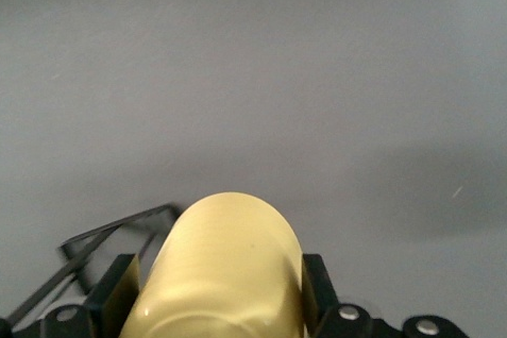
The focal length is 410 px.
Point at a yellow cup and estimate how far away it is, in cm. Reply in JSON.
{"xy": [215, 320], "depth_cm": 11.9}
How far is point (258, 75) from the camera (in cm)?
35.5
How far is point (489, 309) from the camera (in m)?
0.36
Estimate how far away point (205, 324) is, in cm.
11.9
